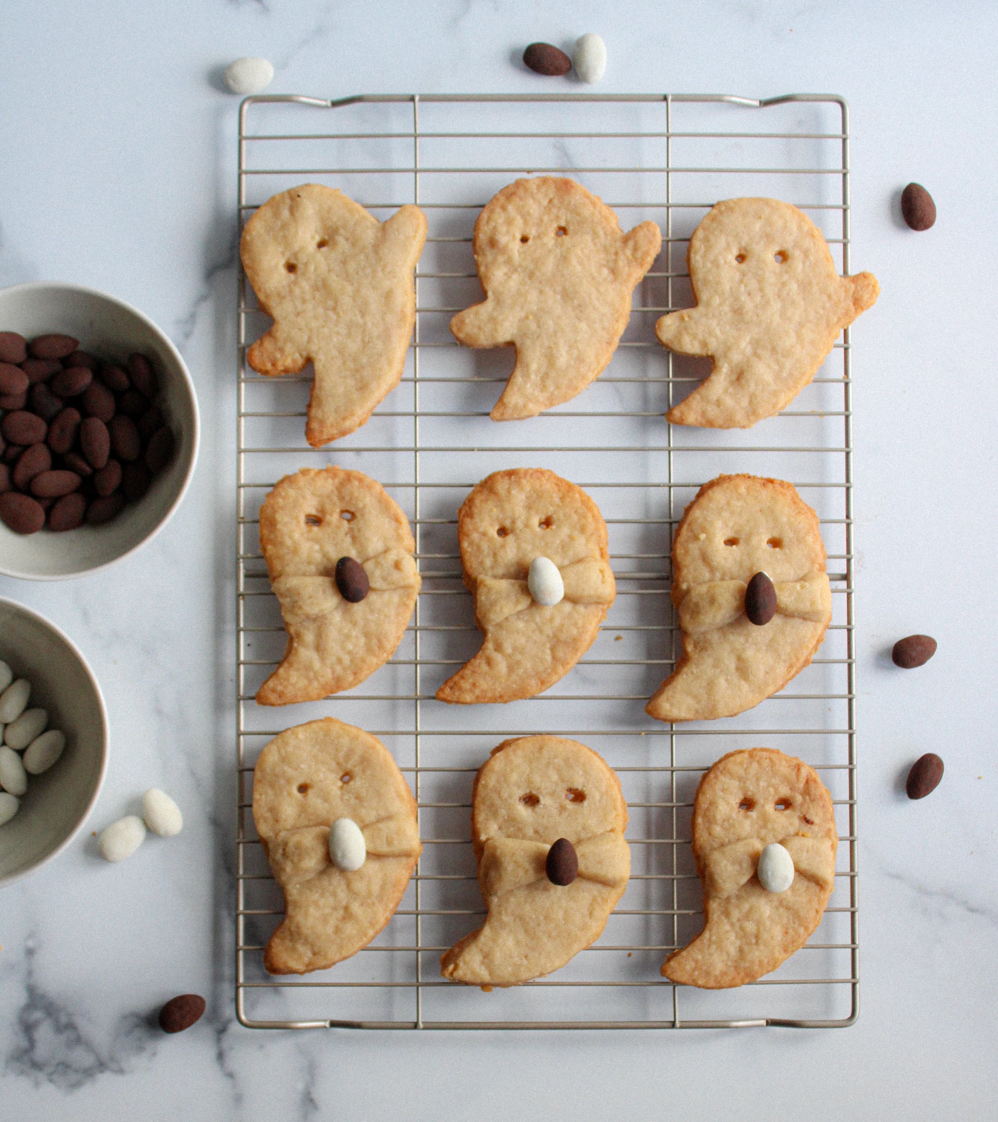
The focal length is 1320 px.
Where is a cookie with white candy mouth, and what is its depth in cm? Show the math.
Position in the image: (307, 852)
Edge pixels: (324, 968), (333, 721)
Apparent span = sqrt((333 - 324)^2 + (968 - 721)^2) = 247 px
Real span: about 9.7 cm
Distance = focal length * real span / apparent span = 1320 * 9.7 / 247 = 51.8 cm
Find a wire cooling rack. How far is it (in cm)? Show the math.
Position in the image: (640, 539)
Edge pixels: (546, 101), (559, 1024)
Apparent span = sqrt((559 - 546)^2 + (1024 - 101)^2) = 923 px
Real span: about 37.9 cm
Distance = focal length * real span / apparent span = 1320 * 37.9 / 923 = 54.2 cm
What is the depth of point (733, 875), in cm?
52.1
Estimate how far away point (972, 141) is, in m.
0.56
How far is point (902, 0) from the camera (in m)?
0.56
